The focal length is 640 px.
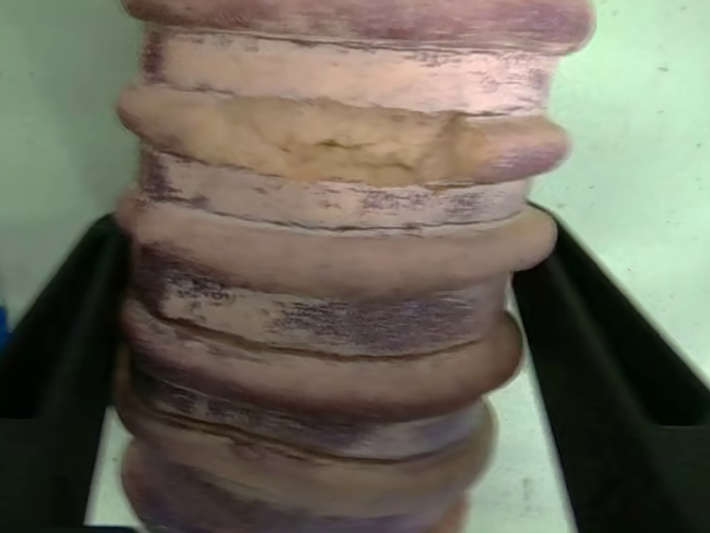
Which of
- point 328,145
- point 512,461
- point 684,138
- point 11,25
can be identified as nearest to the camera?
point 328,145

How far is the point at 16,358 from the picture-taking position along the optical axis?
84mm

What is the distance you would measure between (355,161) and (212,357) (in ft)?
0.111

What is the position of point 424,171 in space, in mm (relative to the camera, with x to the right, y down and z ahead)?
(8, -12, 83)

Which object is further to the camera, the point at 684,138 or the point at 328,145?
the point at 684,138

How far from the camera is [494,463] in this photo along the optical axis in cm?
14.9

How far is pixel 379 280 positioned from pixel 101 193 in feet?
0.215

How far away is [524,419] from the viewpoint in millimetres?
147

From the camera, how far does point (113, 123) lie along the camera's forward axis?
11.5 centimetres

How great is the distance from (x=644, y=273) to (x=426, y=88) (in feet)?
0.255

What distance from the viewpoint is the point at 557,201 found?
0.129 metres

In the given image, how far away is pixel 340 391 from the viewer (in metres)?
0.087

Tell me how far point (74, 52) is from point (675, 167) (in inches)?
4.54

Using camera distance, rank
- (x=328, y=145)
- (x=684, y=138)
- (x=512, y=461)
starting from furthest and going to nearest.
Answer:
(x=512, y=461)
(x=684, y=138)
(x=328, y=145)

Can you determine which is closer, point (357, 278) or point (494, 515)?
point (357, 278)

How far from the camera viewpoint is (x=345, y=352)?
0.088 metres

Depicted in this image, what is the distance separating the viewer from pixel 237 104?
0.264 feet

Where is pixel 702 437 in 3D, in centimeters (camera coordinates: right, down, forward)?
(4.2, 2.1, 8.5)

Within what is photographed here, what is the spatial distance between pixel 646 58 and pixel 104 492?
0.472ft

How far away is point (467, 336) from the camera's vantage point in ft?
0.308

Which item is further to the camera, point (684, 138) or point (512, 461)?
point (512, 461)

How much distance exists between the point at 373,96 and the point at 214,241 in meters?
0.028

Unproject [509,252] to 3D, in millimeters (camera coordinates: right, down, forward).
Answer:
(21, -2, 92)
